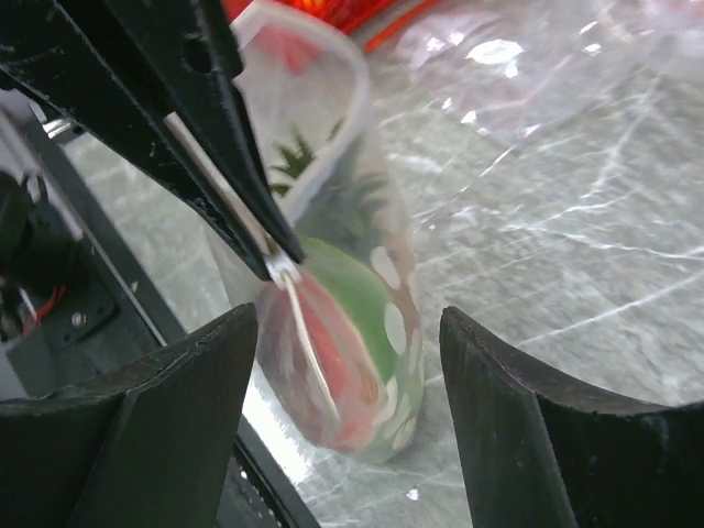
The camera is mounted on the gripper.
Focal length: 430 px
Tell me the distance from the viewpoint to the spot at pixel x=574, y=352. Measure in centimetres.
~37.5 centimeters
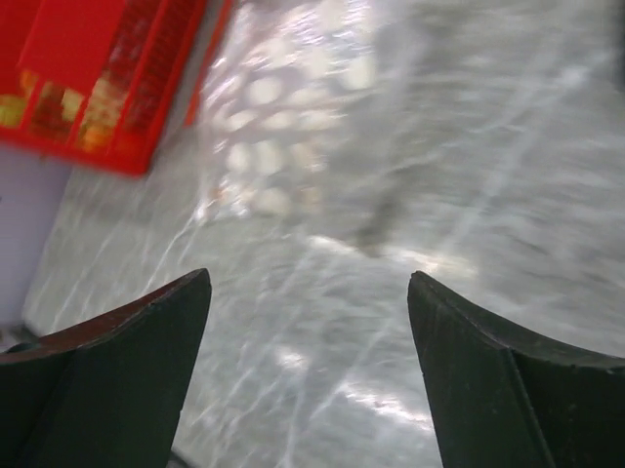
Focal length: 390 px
Tell me the distance from the viewpoint to the spot at pixel x=528, y=57. Measure in centimetres.
~31.5 centimeters
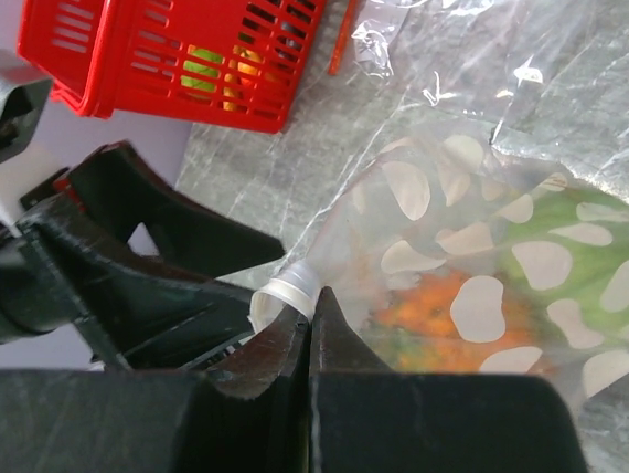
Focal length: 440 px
Tell me the distance from the viewpoint to the spot at pixel x=4, y=354. Measure in centimetres.
~73.2 centimeters
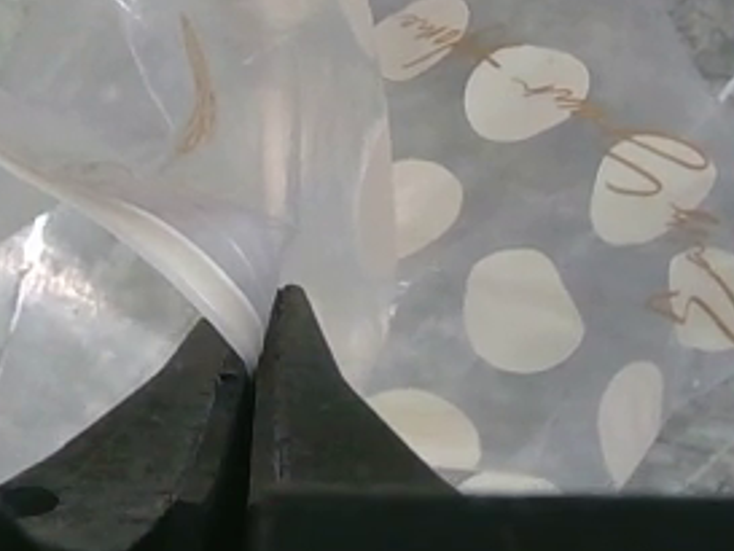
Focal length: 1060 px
Tell me the distance from the viewpoint to the spot at pixel x=490, y=374. Measure in centimetres.
~33.5 centimeters
